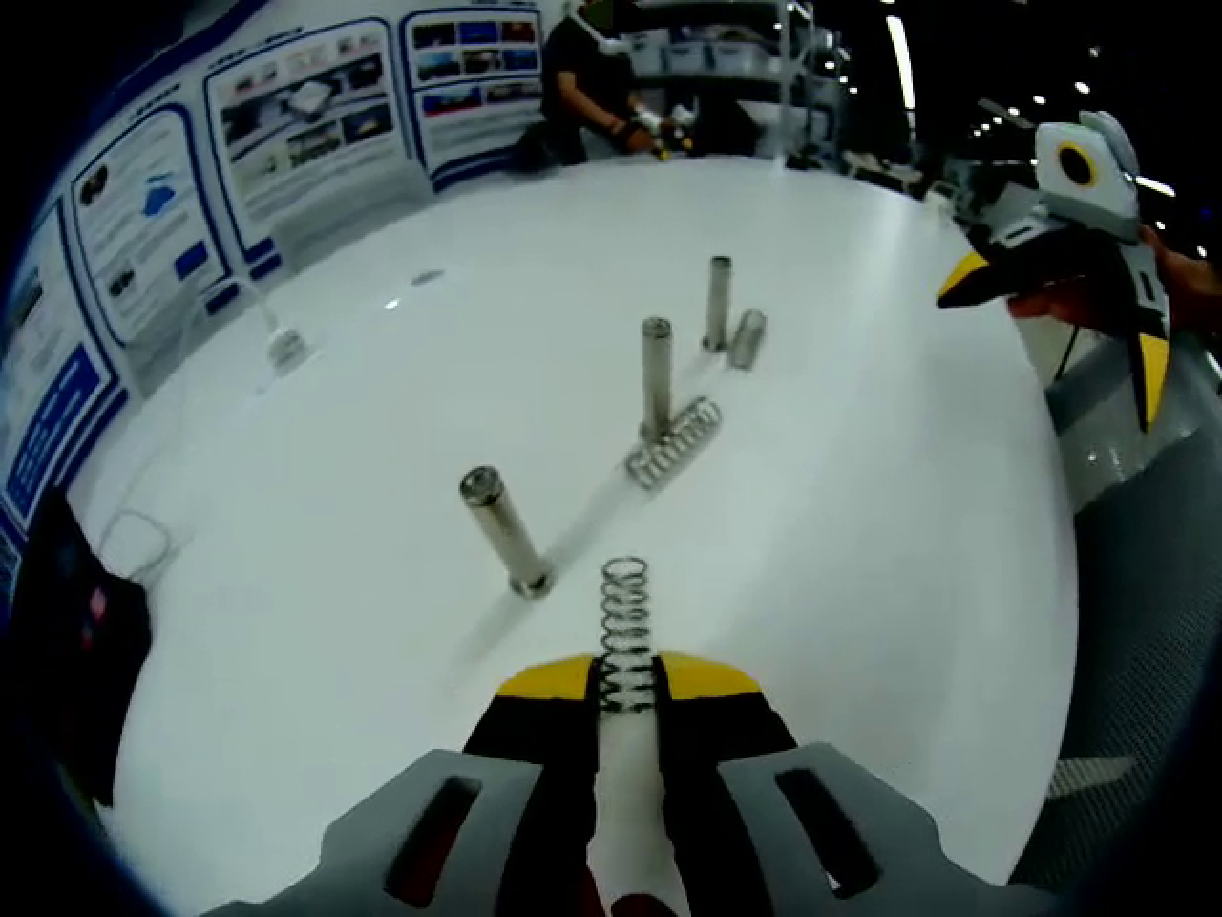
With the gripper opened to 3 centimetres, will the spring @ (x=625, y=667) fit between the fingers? yep
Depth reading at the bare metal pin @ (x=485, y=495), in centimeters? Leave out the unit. 9.8
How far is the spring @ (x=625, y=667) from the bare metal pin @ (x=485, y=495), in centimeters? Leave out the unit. 7.1
